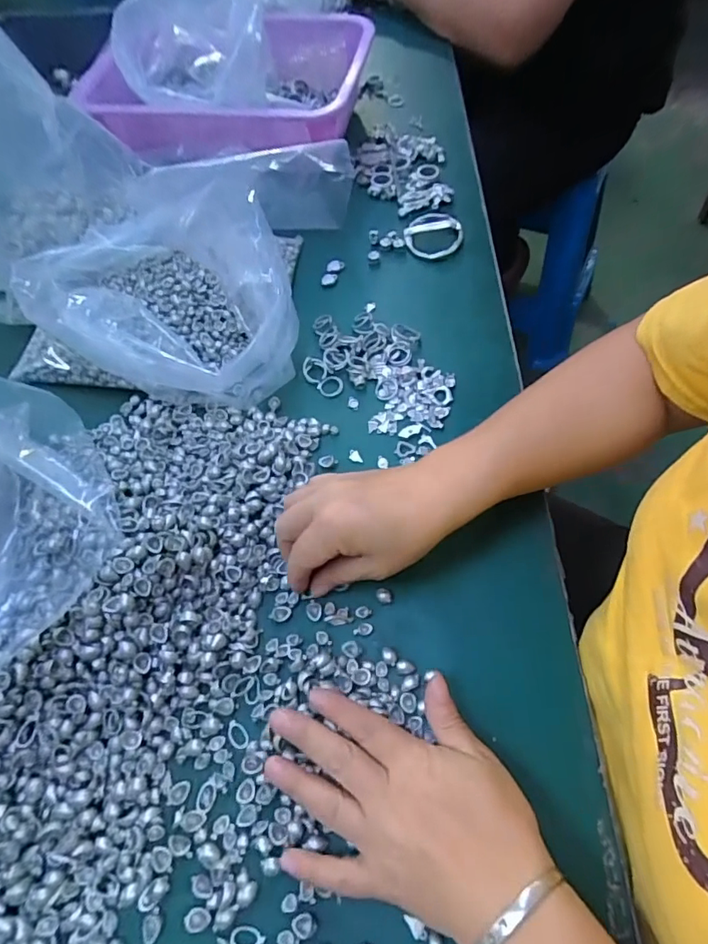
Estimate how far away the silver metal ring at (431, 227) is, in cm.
52.9
